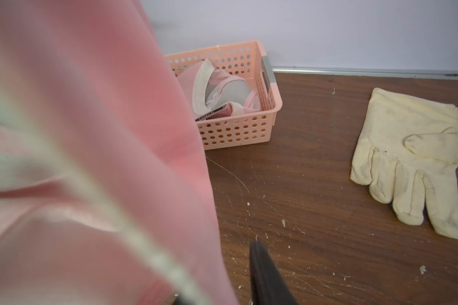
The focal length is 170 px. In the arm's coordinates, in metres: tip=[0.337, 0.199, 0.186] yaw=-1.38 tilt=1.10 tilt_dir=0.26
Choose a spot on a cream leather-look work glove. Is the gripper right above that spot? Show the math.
Cream leather-look work glove: pixel (406, 157)
Spot straight below the gripper: (242, 273)
Gap right in the image: about 0.276 m
Gap up in the image: about 0.150 m
Image right, in the arm's axes = (cos(yaw), sin(yaw)) = (cos(-1.38), sin(-1.38)) = (0.190, -0.982)
Image up, in the arm's axes = (-sin(yaw), cos(yaw)) = (0.982, 0.190)
Move = gap right * image right + gap up * image up = 0.276 * (0.190, -0.982) + 0.150 * (0.982, 0.190) = (0.200, -0.243) m
Goal = tip + move = (0.337, 0.199) + (0.200, -0.243) = (0.537, -0.044) m
Distance to move = sqrt(0.200^2 + (-0.243)^2) = 0.315 m
Lined up (within 0.02 m)? 0.315 >= 0.02, so no
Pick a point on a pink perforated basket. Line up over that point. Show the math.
Pink perforated basket: pixel (241, 58)
Spot straight below the gripper: (242, 273)
Gap right in the image: about 0.021 m
Gap up in the image: about 0.387 m
Image right, in the arm's axes = (cos(yaw), sin(yaw)) = (cos(-1.38), sin(-1.38)) = (0.190, -0.982)
Image up, in the arm's axes = (-sin(yaw), cos(yaw)) = (0.982, 0.190)
Move = gap right * image right + gap up * image up = 0.021 * (0.190, -0.982) + 0.387 * (0.982, 0.190) = (0.384, 0.053) m
Goal = tip + move = (0.337, 0.199) + (0.384, 0.053) = (0.721, 0.252) m
Distance to move = sqrt(0.384^2 + 0.053^2) = 0.388 m
Lined up to begin with (within 0.02 m)? 0.388 >= 0.02, so no
